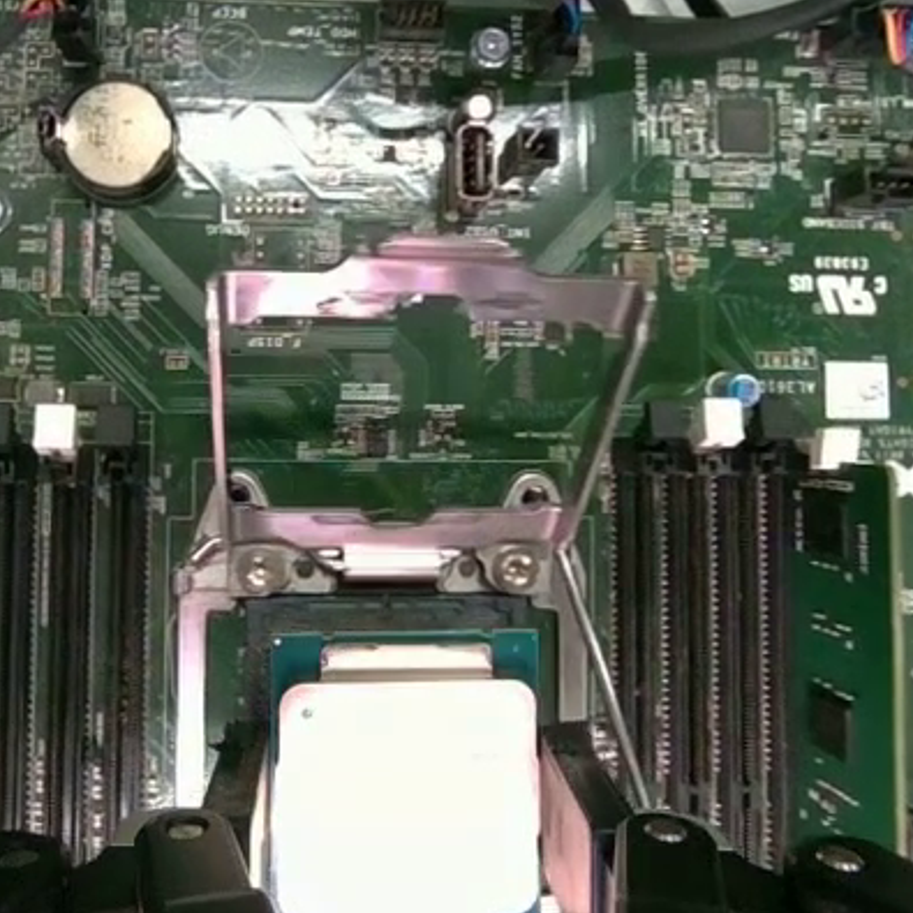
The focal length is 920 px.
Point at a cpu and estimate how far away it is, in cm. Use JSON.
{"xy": [401, 793], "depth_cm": 14.1}
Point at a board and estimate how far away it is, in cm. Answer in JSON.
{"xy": [380, 368], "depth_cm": 17.4}
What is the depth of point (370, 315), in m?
0.175
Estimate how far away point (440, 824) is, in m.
0.140
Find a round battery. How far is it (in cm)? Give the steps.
Location: (119, 142)
Opposite edges: (40, 142), (179, 142)
Size in pixels = 179 − 40 = 139 px
Actual size ≈ 2.5 cm
Distance from the camera = focal length × actual size ÷ size in pixels = 920 × 2.5 ÷ 139 = 16.5 cm
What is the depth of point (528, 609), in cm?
17.1
